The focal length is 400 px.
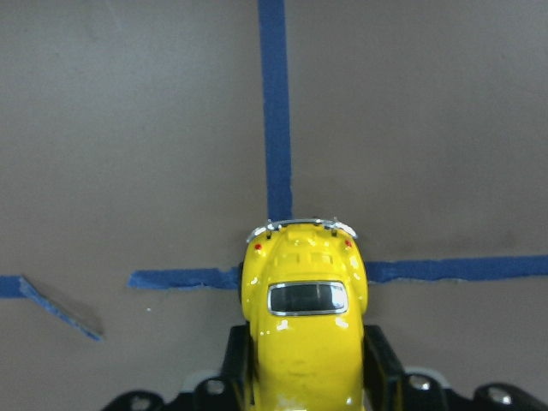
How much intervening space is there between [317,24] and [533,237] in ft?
0.402

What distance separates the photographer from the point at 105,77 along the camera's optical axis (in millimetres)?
155

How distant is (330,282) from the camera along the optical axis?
13.6 centimetres

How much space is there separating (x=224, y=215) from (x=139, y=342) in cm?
6.6

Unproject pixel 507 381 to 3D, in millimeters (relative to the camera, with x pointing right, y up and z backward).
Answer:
(98, -77, -169)

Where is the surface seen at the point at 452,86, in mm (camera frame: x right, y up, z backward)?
(68, 45, -155)

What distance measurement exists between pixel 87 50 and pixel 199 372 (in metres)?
0.139

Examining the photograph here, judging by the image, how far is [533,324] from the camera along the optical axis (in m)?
0.166

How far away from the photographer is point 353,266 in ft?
0.472

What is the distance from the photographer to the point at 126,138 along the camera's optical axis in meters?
0.158

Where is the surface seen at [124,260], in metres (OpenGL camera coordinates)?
(-0.064, -0.024, -0.163)

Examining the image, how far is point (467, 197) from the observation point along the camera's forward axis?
160 mm

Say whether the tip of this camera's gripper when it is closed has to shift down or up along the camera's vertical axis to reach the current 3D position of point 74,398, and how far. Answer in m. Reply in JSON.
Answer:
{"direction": "down", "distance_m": 0.025}

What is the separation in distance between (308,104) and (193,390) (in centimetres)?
10.8

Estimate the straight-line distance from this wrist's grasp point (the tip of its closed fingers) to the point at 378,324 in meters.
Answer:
0.033

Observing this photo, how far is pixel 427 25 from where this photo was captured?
0.152 m

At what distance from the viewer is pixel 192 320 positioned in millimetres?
166

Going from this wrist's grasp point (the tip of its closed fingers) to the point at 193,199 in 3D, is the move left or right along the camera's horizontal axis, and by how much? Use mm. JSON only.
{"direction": "left", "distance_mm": 45}

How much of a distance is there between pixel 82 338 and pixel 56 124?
90 mm

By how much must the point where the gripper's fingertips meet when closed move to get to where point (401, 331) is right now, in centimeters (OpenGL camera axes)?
(4.1, 0.6, -0.7)

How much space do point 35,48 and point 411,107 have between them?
0.149 meters

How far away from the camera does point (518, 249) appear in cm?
16.2
